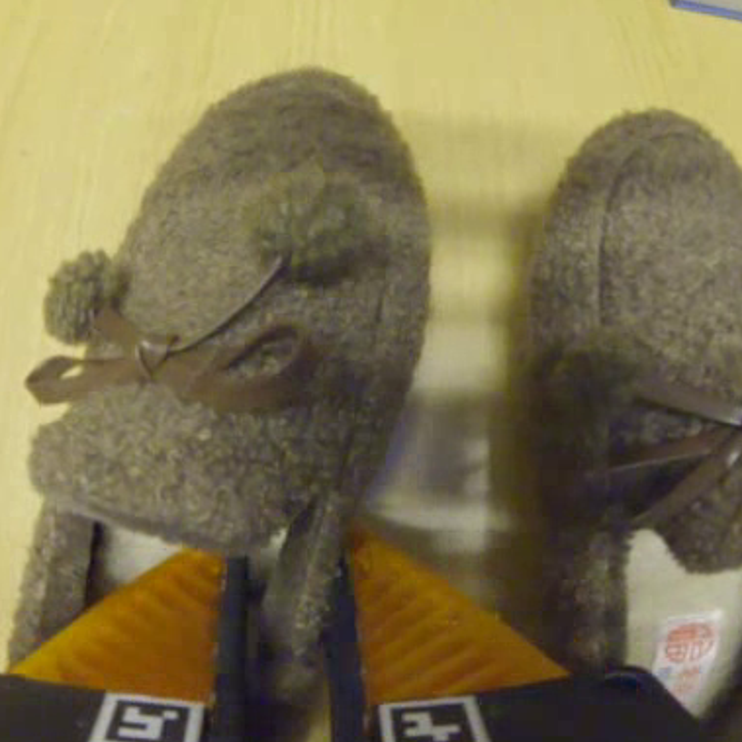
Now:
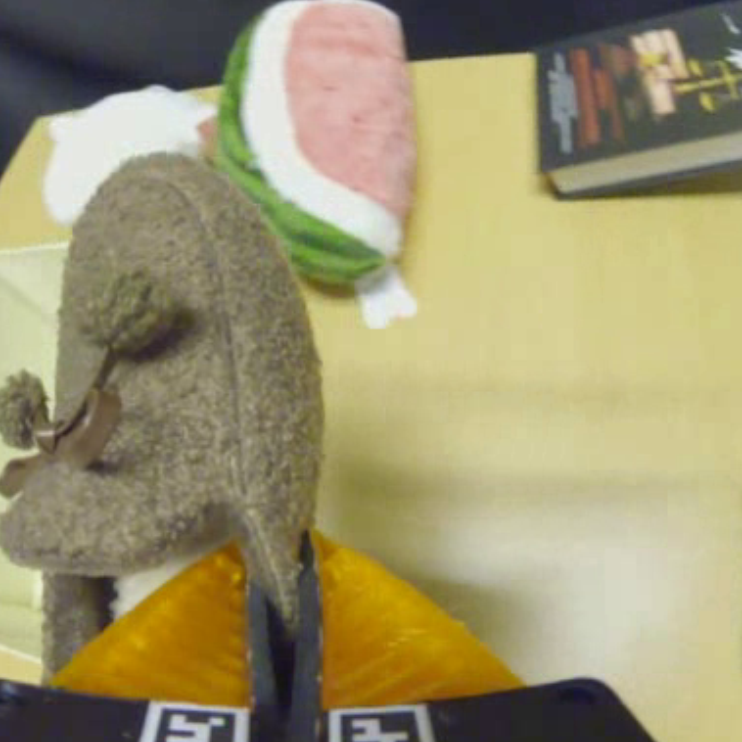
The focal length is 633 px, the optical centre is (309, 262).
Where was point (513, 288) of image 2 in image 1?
[70, 7]
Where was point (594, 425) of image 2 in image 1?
[135, 207]
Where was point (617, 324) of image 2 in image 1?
[219, 40]
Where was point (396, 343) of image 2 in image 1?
out of view
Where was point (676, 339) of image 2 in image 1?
[326, 62]
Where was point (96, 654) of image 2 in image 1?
on the gripper
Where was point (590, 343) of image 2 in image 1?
[162, 71]
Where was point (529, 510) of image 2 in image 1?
out of view
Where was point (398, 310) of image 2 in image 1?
out of view
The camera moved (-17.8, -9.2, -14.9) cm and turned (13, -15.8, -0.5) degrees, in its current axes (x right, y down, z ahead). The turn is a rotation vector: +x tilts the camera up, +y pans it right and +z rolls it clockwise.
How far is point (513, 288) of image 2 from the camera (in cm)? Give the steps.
Same point in image 1: (70, 7)
Lens distortion: too large to triangulate
Estimated depth ≈ 43.8 cm
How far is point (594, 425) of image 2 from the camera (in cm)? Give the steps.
Same point in image 1: (135, 207)
Lens distortion: too large to triangulate
Estimated depth ≈ 35.6 cm
